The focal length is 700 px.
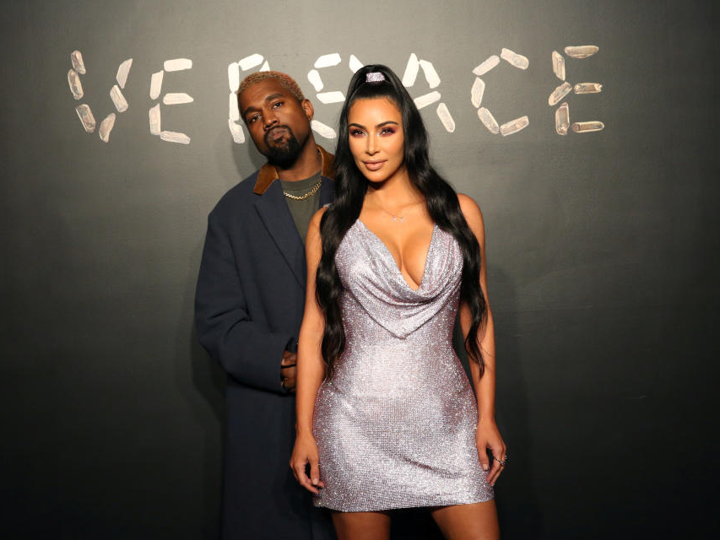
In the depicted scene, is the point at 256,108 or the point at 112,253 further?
the point at 112,253

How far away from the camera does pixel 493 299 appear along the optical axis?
295 centimetres

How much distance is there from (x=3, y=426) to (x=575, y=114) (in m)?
2.77

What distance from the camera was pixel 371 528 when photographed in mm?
1858

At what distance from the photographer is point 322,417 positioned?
1.92m

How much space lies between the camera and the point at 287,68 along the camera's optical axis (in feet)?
9.53

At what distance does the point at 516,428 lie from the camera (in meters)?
2.95

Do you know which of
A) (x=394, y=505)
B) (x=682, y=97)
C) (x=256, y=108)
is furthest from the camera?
(x=682, y=97)

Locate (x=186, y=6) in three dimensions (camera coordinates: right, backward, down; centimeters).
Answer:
(-73, -292, -110)

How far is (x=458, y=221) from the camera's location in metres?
1.98

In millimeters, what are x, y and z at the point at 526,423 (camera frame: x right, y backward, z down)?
(697, -2953, 643)

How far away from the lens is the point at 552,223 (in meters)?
2.92

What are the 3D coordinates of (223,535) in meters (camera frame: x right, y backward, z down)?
(-0.48, -2.44, 0.93)

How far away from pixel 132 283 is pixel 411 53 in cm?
153

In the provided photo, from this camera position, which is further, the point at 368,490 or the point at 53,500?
the point at 53,500

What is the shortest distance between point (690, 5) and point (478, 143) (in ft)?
3.33

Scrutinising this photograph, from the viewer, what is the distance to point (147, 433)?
3022 millimetres

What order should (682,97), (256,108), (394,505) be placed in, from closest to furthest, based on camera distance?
1. (394,505)
2. (256,108)
3. (682,97)

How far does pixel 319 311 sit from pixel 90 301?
4.76ft

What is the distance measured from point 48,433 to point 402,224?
1.97m

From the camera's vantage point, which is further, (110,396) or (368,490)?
(110,396)

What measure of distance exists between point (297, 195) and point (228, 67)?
0.83 meters

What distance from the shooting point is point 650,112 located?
2.89m
